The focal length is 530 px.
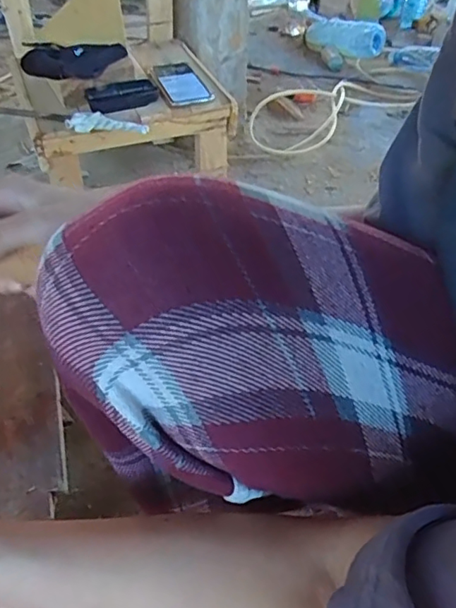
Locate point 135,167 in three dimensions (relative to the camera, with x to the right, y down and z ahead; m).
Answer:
(-0.202, -0.299, 1.175)

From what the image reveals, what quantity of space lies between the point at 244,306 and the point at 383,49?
165.8 centimetres

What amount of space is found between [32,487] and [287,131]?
1.086 metres

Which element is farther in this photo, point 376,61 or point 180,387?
point 376,61

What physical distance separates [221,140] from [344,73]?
2.836 feet

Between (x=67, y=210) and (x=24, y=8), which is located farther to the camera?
(x=24, y=8)

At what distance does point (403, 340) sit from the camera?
264 millimetres

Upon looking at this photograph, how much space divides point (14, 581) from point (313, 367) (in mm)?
188

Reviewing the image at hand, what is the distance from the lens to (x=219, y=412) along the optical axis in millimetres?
222

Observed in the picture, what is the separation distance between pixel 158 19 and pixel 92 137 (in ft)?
1.170

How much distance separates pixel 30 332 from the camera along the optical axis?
1.823ft

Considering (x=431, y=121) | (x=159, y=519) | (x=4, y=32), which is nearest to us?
(x=159, y=519)

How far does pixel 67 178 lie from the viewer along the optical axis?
857mm

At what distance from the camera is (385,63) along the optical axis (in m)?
1.604

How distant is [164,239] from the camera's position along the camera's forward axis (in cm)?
21.1

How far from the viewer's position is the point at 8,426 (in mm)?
475

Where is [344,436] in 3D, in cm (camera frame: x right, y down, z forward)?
(5.3, 6.1, 24.4)

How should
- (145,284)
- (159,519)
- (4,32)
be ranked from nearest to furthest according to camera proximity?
(145,284) → (159,519) → (4,32)

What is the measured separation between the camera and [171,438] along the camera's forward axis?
241 millimetres

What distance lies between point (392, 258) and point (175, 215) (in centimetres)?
12.8

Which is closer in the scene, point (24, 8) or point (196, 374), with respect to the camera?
point (196, 374)

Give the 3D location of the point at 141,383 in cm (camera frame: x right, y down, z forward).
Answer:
(-3.7, 3.4, 22.6)

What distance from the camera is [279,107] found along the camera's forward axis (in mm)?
1361
